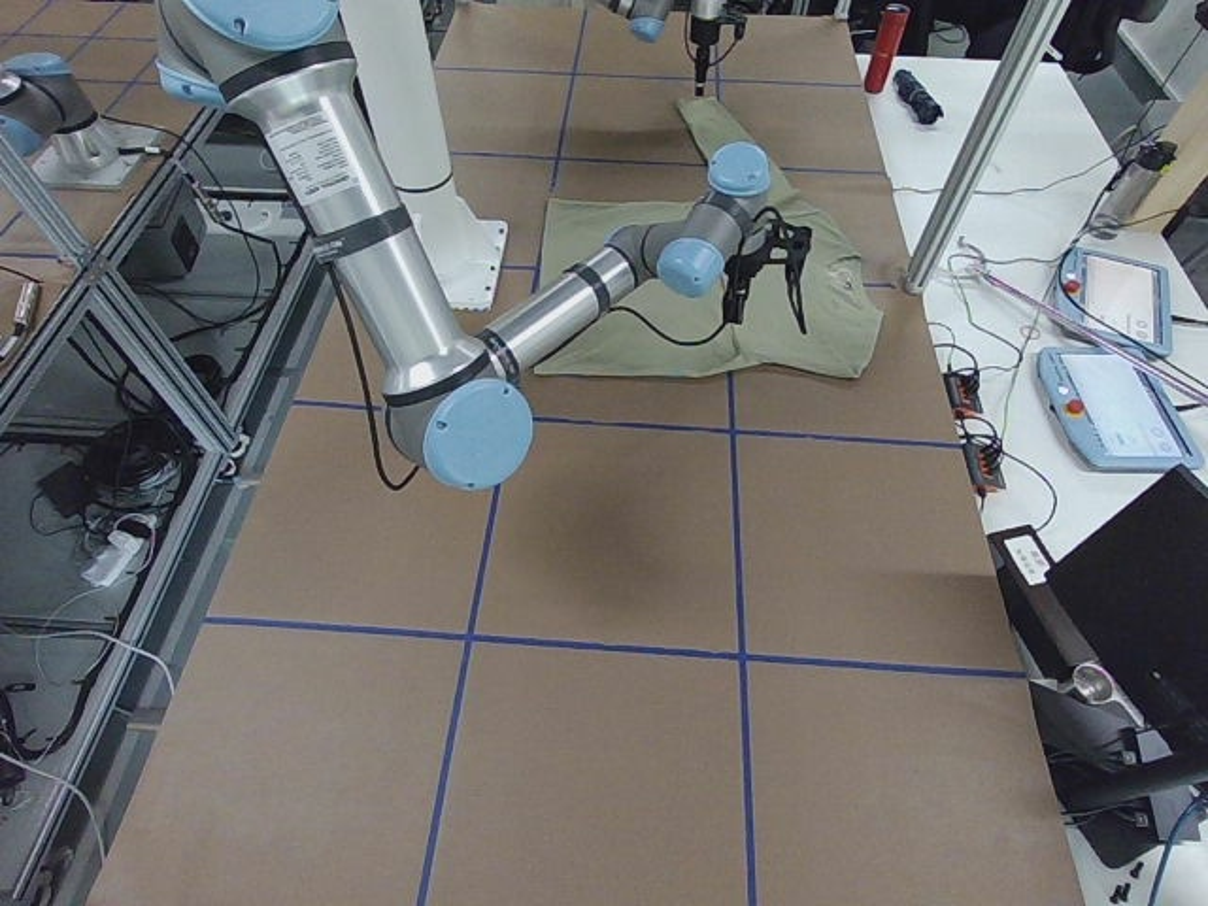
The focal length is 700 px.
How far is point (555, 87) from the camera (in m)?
1.904
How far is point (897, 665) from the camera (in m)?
1.002
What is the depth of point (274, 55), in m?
0.543
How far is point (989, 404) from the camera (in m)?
1.406
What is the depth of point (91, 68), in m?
1.994
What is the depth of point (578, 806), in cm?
89.5
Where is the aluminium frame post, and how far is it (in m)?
(986, 142), 1.158 m
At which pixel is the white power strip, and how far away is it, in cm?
(108, 567), 185.1 cm
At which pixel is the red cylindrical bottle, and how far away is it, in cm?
(891, 29), 196.1 cm
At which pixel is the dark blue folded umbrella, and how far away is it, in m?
(918, 100), 2.008 m
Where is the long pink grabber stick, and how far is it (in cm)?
(1133, 357), 143.7 cm
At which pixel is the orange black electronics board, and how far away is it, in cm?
(963, 385), 137.6 cm
